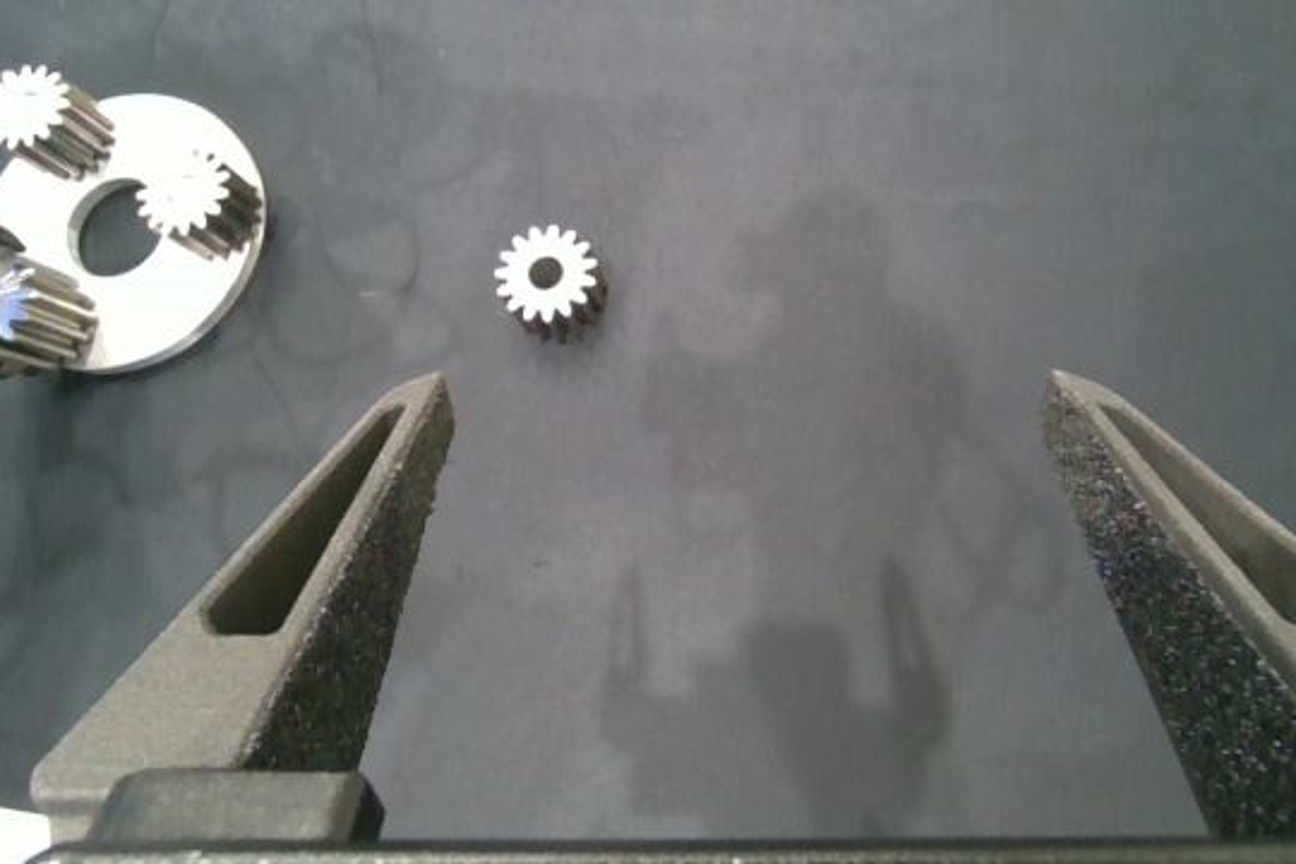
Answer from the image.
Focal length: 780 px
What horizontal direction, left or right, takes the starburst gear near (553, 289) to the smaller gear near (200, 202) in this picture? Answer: Left.
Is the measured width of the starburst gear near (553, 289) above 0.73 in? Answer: Yep.
